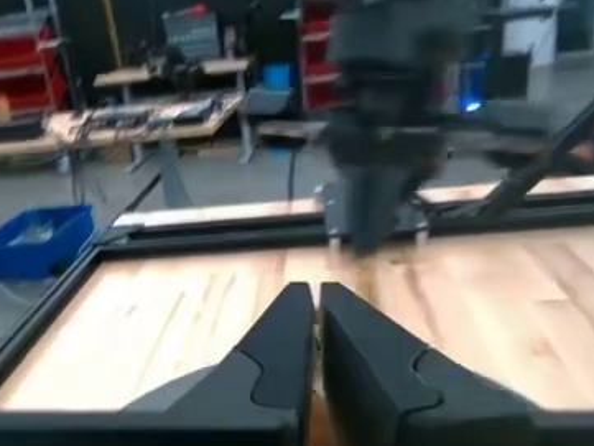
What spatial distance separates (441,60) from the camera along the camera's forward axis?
0.28m

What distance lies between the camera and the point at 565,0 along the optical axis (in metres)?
4.23

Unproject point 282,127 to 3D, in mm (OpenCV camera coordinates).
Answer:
(-10, -61, 342)

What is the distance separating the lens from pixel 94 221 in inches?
118.55

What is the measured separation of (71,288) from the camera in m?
0.61

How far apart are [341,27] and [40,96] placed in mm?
4519

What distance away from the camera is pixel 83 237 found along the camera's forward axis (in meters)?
2.69

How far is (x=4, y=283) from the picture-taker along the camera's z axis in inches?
100.21

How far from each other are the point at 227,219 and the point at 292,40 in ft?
11.71

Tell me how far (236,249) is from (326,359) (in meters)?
0.60

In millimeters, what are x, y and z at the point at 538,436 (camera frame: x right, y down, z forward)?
(16, 14, 36)

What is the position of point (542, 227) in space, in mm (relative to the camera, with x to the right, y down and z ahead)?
(298, 6, 667)

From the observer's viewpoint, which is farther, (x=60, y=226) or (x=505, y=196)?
(x=60, y=226)

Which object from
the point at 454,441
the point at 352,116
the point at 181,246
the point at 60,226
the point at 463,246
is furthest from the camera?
the point at 60,226

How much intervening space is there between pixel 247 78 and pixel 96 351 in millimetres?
3629

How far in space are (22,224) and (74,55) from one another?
6.428ft

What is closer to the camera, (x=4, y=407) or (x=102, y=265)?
(x=4, y=407)

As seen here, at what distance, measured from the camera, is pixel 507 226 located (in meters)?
0.67

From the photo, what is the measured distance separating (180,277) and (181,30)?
147.83 inches

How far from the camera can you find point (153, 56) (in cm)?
385.2

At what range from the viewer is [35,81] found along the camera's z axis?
4.13 meters

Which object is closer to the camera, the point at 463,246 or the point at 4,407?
the point at 4,407

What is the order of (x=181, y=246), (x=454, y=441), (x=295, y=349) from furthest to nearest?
(x=181, y=246), (x=295, y=349), (x=454, y=441)
